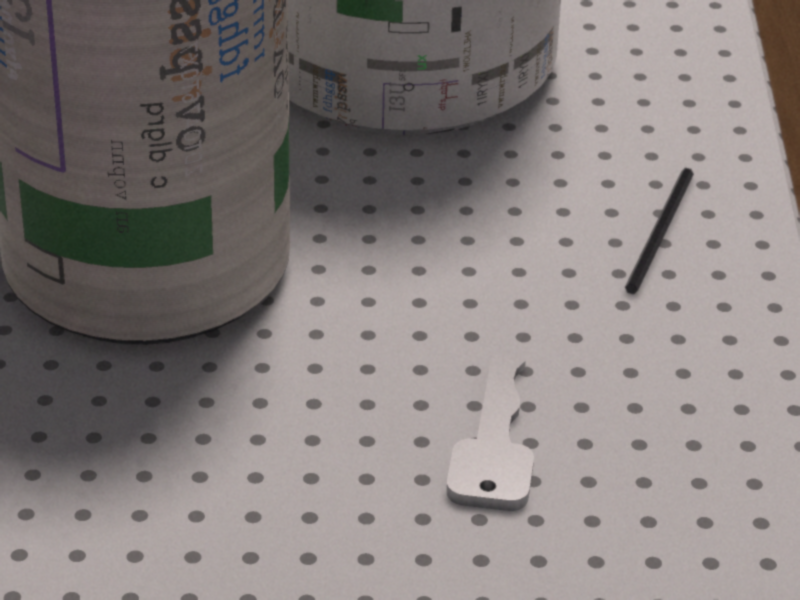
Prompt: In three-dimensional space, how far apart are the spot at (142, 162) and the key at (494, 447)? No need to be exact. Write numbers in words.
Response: eleven centimetres

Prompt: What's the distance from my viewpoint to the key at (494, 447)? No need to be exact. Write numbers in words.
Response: fifty-six centimetres

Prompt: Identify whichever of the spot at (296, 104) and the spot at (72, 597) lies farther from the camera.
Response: the spot at (296, 104)

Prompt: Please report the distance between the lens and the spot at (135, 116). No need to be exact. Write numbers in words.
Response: fifty-four centimetres

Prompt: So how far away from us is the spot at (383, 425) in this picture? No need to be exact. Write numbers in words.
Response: fifty-seven centimetres

